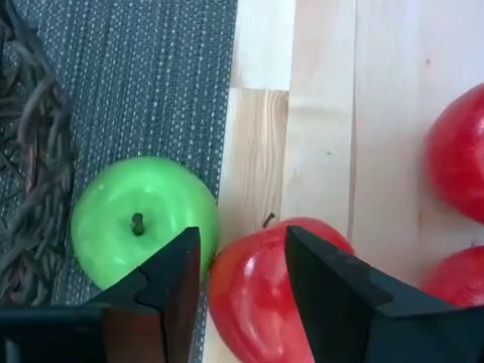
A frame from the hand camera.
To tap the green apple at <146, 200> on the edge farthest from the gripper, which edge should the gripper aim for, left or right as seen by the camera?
left
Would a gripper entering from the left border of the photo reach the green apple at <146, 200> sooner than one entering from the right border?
yes
